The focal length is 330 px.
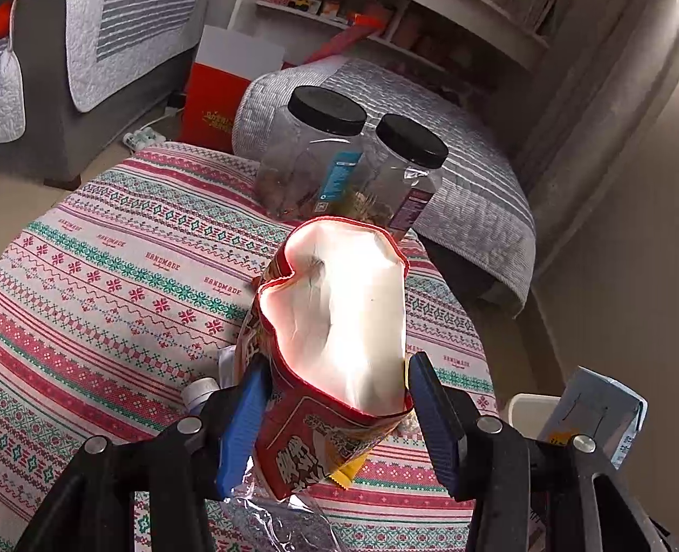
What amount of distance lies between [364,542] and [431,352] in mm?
228

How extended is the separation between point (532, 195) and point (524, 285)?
26.7 cm

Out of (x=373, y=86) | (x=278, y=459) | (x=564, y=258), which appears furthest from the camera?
(x=564, y=258)

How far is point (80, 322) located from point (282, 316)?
0.832 feet

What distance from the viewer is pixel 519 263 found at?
0.505 meters

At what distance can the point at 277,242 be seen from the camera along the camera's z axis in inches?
15.38

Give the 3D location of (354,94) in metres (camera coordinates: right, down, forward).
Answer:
(0.026, -0.306, 0.500)

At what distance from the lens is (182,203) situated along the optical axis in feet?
1.207

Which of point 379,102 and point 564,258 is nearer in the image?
point 379,102

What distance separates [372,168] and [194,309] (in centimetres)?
24.9

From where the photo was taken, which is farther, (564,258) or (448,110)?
(564,258)

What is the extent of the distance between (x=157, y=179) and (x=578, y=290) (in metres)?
0.990

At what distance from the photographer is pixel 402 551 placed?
0.214 meters

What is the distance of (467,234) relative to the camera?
1.707ft

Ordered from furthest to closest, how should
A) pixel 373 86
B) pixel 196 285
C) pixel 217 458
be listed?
1. pixel 373 86
2. pixel 196 285
3. pixel 217 458

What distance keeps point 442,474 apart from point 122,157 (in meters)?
0.988

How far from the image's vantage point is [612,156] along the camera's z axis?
1.702 ft

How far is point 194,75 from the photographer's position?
676 millimetres

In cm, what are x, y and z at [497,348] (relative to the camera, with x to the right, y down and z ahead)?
(43.7, 19.9, 82.7)

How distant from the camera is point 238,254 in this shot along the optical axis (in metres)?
0.349

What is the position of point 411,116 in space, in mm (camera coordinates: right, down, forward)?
(128, -283, 535)

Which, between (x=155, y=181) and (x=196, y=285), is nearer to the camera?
(x=196, y=285)

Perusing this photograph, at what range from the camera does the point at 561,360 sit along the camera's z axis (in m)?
0.747
